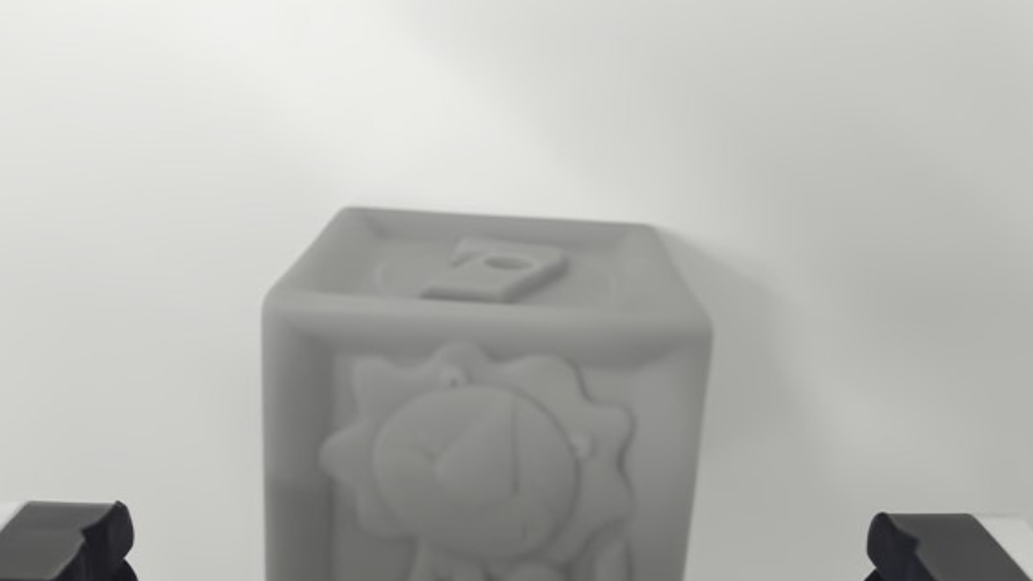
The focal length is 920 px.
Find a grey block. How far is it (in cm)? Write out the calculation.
Pixel: (487, 383)
Opposite edges: (264, 438), (696, 457)
Size in the image = √((696 - 264)² + (457 - 438)²) = 432 px
Physical size ≈ 5.4 cm
Distance = focal length · physical size / size in the image = 920 · 5.4 / 432 = 11.5 cm
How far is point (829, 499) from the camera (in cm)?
17.5
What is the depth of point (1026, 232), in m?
0.16
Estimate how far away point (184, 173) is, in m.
0.16
